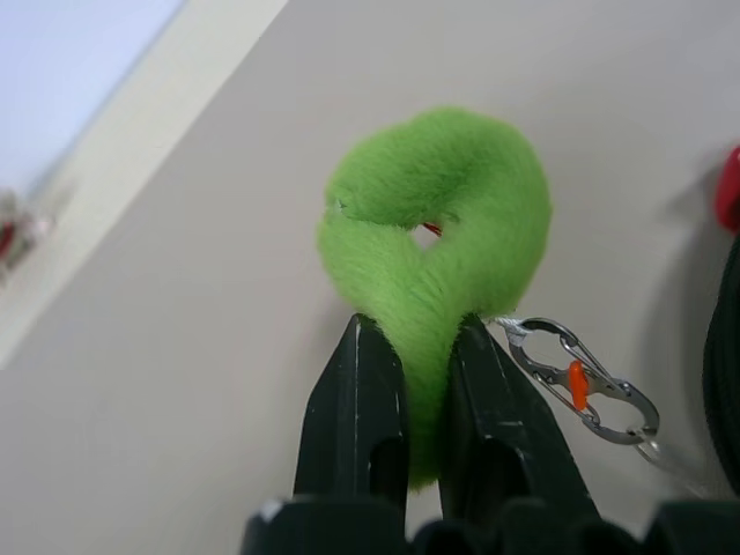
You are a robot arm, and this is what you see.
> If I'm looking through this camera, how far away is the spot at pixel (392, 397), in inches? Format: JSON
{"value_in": 2.6}
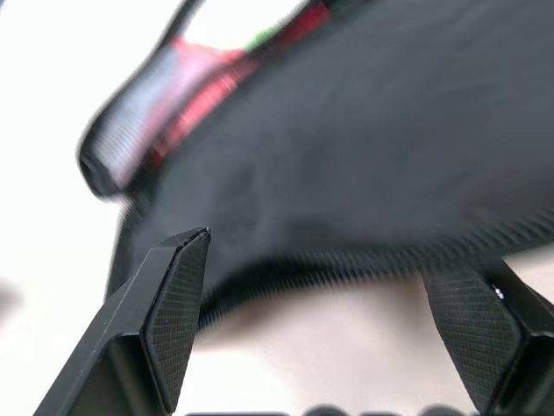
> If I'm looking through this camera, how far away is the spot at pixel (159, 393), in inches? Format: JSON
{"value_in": 2.6}
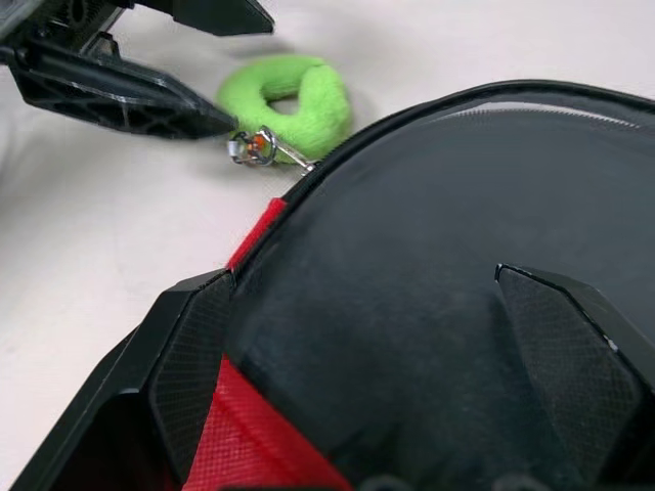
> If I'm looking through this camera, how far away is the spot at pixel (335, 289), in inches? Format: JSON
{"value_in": 4.9}
